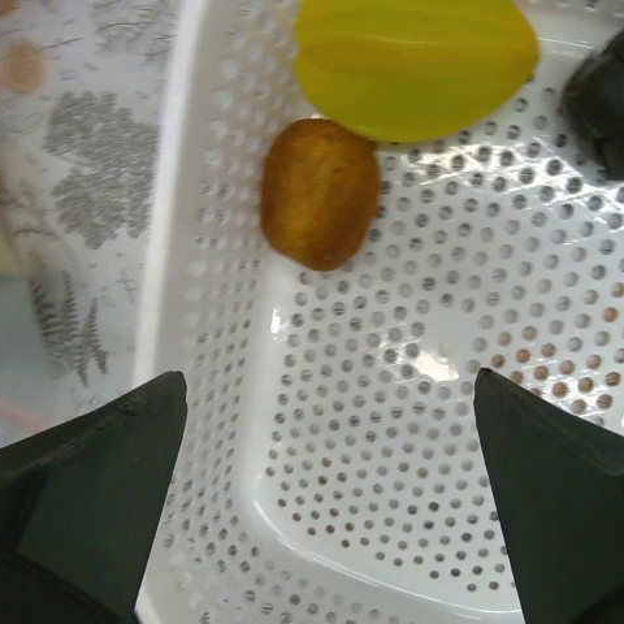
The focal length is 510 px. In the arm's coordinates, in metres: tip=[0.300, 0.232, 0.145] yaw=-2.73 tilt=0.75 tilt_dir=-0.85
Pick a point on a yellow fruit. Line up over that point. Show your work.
Yellow fruit: pixel (321, 181)
Spot straight below the gripper: (398, 317)
Offset right in the picture ≈ -0.026 m
Offset up in the picture ≈ 0.065 m
Picture right, in the arm's axes = (cos(yaw), sin(yaw)) = (cos(-2.73), sin(-2.73)) = (-0.916, -0.400)
Picture up, in the arm's axes = (-sin(yaw), cos(yaw)) = (0.400, -0.916)
Move = offset right × picture right + offset up × picture up = -0.026 × (-0.916, -0.400) + 0.065 × (0.400, -0.916) = (0.050, -0.049) m
New position = tip + move = (0.300, 0.232) + (0.050, -0.049) = (0.350, 0.183) m
Length of the move = √(0.050² + (-0.049)²) = 0.070 m
Lined up to begin with (within 0.02 m)? 0.070 ≥ 0.02, so no
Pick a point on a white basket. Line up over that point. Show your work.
White basket: pixel (329, 501)
Spot straight below the gripper: (398, 317)
Offset right in the picture ≈ -0.039 m
Offset up in the picture ≈ -0.111 m
Picture right, in the arm's axes = (cos(yaw), sin(yaw)) = (cos(-2.73), sin(-2.73)) = (-0.916, -0.400)
Picture up, in the arm's axes = (-sin(yaw), cos(yaw)) = (0.400, -0.916)
Move = offset right × picture right + offset up × picture up = -0.039 × (-0.916, -0.400) + (-0.111) × (0.400, -0.916) = (-0.009, 0.117) m
New position = tip + move = (0.300, 0.232) + (-0.009, 0.117) = (0.291, 0.349) m
Length of the move = √((-0.009)² + 0.117²) = 0.117 m
Lined up to begin with (within 0.02 m)? 0.117 ≥ 0.02, so no
